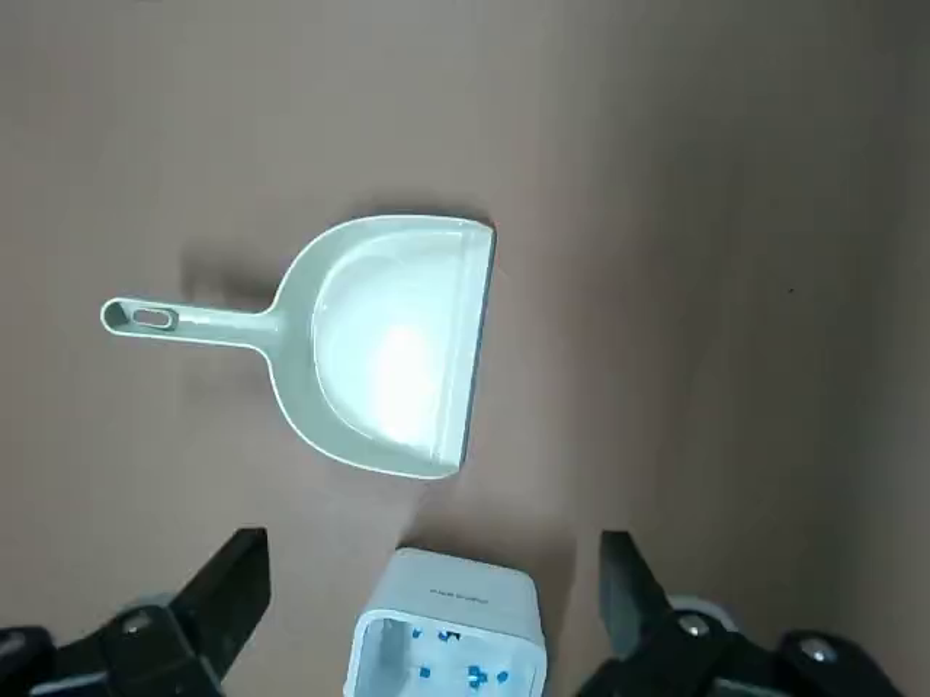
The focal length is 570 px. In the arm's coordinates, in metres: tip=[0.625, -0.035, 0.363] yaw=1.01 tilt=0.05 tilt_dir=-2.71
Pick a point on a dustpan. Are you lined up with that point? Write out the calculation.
Dustpan: at (394, 350)
Where the gripper would land: (482, 372)
Error right in the picture: about -0.081 m
Error up in the picture: about 0.020 m
Picture right, in the arm's axes = (cos(yaw), sin(yaw)) = (cos(1.01), sin(1.01)) = (0.532, 0.847)
Picture up, in the arm's axes = (-sin(yaw), cos(yaw)) = (-0.847, 0.532)
Move = error right * picture right + error up * picture up = -0.081 * (0.532, 0.847) + 0.020 * (-0.847, 0.532) = (-0.060, -0.058) m
Goal = tip + move = (0.625, -0.035) + (-0.060, -0.058) = (0.565, -0.093) m
Distance to move = sqrt((-0.060)^2 + (-0.058)^2) = 0.083 m
Lined up (within 0.02 m)? 0.083 >= 0.02, so no
